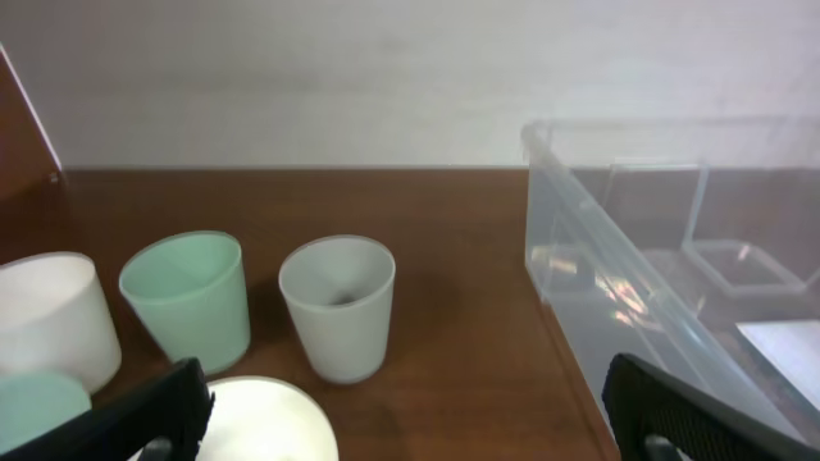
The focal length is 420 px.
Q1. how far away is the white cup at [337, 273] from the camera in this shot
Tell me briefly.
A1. I'd say 31.8 cm.

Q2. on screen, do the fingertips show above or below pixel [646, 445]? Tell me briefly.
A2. In the picture, the fingertips are above pixel [646, 445].

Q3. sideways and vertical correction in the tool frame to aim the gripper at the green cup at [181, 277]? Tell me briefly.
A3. Go 17.7 cm left and 10.0 cm down.

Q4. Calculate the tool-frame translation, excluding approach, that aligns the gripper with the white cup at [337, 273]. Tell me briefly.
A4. The gripper should go 5.7 cm left and 9.7 cm down.

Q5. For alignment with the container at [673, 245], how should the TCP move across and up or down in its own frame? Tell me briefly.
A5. You'd move 26.9 cm right and 12.8 cm down.

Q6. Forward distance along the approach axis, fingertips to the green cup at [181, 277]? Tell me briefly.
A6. 19.9 cm or so.

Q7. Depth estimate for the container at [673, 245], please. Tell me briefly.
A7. 42.6 cm.

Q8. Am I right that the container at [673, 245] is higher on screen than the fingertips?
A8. Yes.

